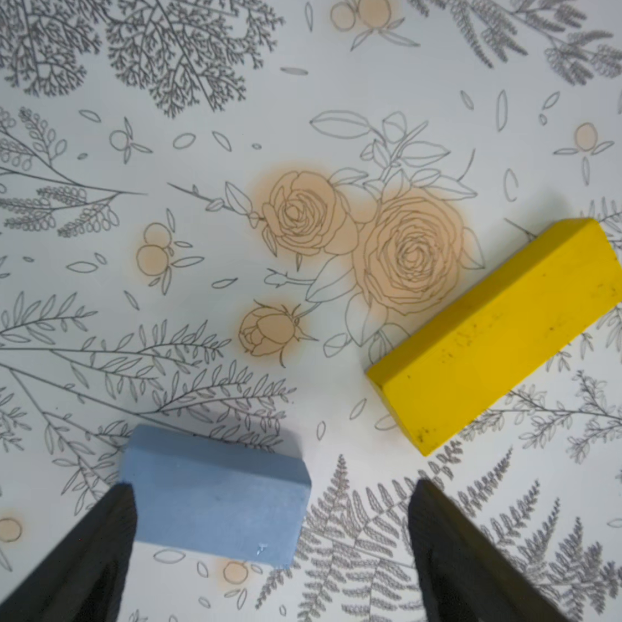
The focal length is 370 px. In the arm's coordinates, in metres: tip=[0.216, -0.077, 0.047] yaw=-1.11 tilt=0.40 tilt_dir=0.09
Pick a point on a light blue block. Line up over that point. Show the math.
Light blue block: at (218, 498)
Where the gripper would land: (251, 430)
Gap right in the picture ≈ -0.012 m
Gap up in the picture ≈ -0.014 m
Picture right, in the arm's axes = (cos(yaw), sin(yaw)) = (cos(-1.11), sin(-1.11)) = (0.445, -0.896)
Picture up, in the arm's axes = (-sin(yaw), cos(yaw)) = (0.896, 0.445)
Move = gap right × picture right + gap up × picture up = -0.012 × (0.445, -0.896) + (-0.014) × (0.896, 0.445) = (-0.018, 0.005) m
Target = tip + move = (0.216, -0.077) + (-0.018, 0.005) = (0.198, -0.072) m
Distance to move = √((-0.018)² + 0.005²) = 0.019 m
Lined up before the move (within 0.02 m)? 0.019 < 0.02, so yes
